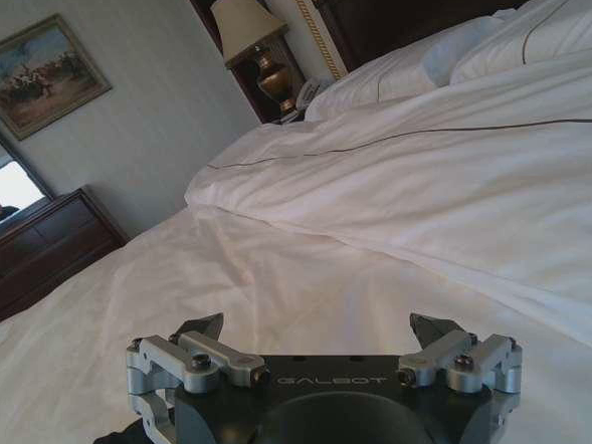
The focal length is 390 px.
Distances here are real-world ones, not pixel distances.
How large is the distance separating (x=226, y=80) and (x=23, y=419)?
3.292 metres

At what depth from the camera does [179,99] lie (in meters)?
3.380

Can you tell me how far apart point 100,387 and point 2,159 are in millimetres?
3083

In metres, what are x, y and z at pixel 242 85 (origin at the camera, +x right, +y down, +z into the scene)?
(-0.465, -1.190, 3.469)

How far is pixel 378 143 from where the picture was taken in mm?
604

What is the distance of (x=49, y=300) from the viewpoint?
1.243m

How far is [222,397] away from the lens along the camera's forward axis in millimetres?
113

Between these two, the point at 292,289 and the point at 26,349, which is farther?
the point at 26,349

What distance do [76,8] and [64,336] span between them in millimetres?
3066

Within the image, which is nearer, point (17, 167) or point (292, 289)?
point (292, 289)

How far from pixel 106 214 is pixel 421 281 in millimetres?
2949

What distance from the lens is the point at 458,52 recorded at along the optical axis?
1181 millimetres

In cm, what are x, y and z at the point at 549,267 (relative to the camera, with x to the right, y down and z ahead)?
(18.4, 3.3, 28.2)

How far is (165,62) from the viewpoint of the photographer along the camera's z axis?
3301mm

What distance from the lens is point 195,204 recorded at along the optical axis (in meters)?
1.418

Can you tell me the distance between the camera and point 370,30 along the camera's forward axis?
1.753m

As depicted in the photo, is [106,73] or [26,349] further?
[106,73]

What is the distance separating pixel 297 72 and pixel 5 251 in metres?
2.266

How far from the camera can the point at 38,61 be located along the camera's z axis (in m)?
2.954

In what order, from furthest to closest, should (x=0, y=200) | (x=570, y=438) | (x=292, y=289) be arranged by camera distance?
(x=0, y=200) > (x=292, y=289) > (x=570, y=438)

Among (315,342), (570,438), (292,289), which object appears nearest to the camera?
(570,438)

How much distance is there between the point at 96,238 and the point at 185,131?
1.185 m

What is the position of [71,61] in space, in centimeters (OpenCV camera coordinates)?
(-171.7, -122.9, 303.5)
